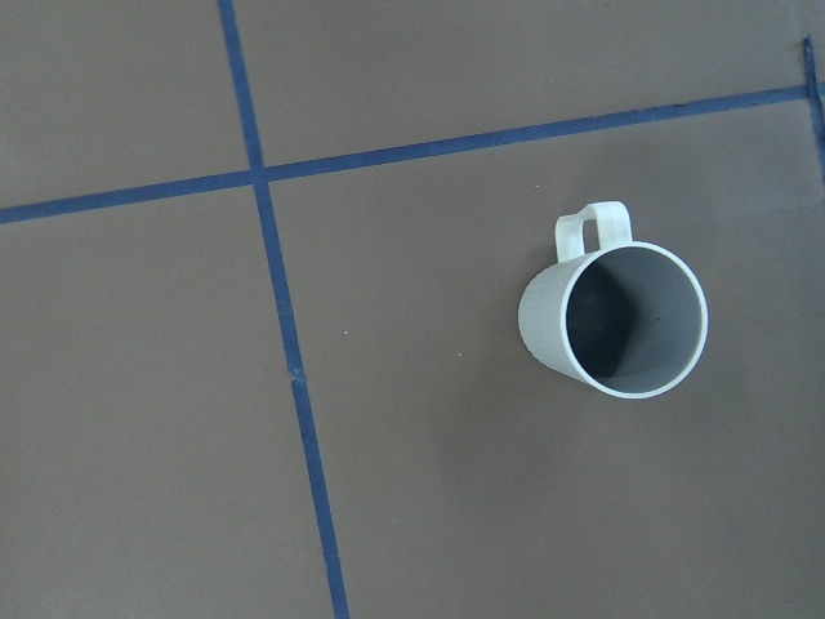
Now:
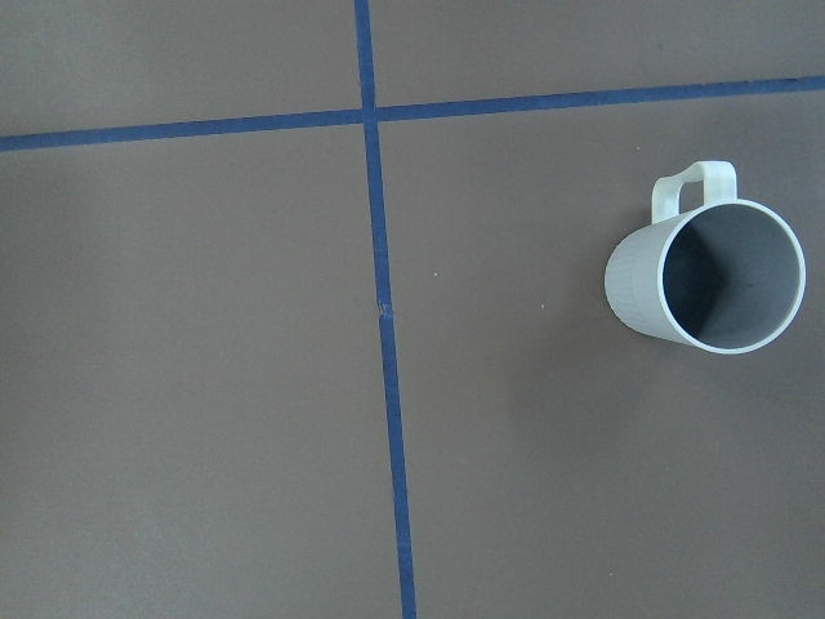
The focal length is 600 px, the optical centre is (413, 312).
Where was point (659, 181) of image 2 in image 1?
[560, 220]
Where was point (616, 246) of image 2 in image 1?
[525, 288]
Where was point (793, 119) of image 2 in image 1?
[685, 144]
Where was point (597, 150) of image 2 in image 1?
[497, 191]
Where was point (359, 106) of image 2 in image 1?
[246, 167]
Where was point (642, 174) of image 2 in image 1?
[544, 212]
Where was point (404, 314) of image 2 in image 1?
[316, 378]
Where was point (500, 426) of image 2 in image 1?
[428, 482]
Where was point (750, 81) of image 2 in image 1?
[640, 110]
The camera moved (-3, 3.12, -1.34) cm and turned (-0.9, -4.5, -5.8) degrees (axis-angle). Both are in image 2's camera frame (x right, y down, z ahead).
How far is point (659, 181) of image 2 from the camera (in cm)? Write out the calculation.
Match in image 1: (560, 220)
Lens distortion: small
Without the rotation = (560, 220) rotated by (0.9, 4.5, 5.8) degrees = (621, 226)
Disparity in y = 226 - 181 = 45 px
Pixels from centre = 226 - 312 = -86 px
Depth = (focal length × move down - pixels from centre × move ahead) / disparity = (600 × 3.12 - (-86) × (-1.34)) / 45 = (1872 - 115.24) / 45 = 1756.76 / 45 = 39.0 cm
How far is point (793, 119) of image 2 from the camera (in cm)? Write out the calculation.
Match in image 1: (685, 144)
Lens distortion: small
Without the rotation = (685, 144) rotated by (0.9, 4.5, 5.8) degrees = (762, 159)
Disparity in y = 159 - 119 = 40 px
Pixels from centre = 159 - 312 = -153 px
Depth = (focal length × move down - pixels from centre × move ahead) / disparity = (600 × 3.12 - (-153) × (-1.34)) / 40 = (1872 - 205.02) / 40 = 1666.98 / 40 = 41.7 cm
